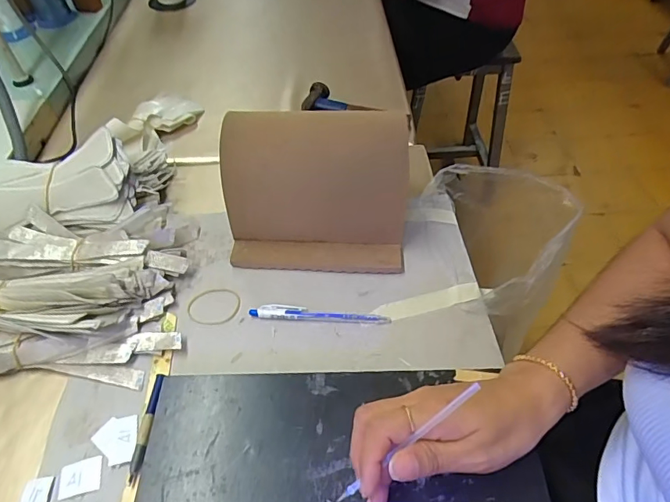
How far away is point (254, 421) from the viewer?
1.206ft

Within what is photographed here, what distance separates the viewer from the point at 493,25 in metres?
1.05

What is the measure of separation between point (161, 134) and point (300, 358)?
0.40 m

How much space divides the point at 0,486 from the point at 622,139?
1.97m

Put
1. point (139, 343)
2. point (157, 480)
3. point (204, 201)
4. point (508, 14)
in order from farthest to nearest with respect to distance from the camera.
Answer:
point (508, 14) → point (204, 201) → point (139, 343) → point (157, 480)

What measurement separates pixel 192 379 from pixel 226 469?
0.08 metres

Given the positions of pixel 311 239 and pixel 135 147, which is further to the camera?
pixel 135 147

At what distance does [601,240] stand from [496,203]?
998 mm

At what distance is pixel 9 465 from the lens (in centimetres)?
37.3

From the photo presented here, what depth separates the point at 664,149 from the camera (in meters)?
1.65

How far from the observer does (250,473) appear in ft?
1.13

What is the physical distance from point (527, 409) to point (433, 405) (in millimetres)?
65

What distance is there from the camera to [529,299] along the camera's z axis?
0.46m

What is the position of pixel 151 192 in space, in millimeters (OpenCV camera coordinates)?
(-212, -68, 519)

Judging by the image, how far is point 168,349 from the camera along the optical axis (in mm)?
427

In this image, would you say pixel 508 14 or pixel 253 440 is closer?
pixel 253 440

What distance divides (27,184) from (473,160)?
132.1cm

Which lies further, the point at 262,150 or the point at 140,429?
the point at 262,150

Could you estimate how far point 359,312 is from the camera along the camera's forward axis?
1.473ft

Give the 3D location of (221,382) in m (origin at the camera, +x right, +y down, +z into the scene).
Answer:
(-0.098, 0.113, 0.389)

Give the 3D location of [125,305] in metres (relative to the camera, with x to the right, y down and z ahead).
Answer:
(-0.203, 0.053, 0.436)

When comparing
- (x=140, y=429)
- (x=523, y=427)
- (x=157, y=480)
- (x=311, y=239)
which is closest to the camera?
(x=523, y=427)

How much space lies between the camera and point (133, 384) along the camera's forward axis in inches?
16.26
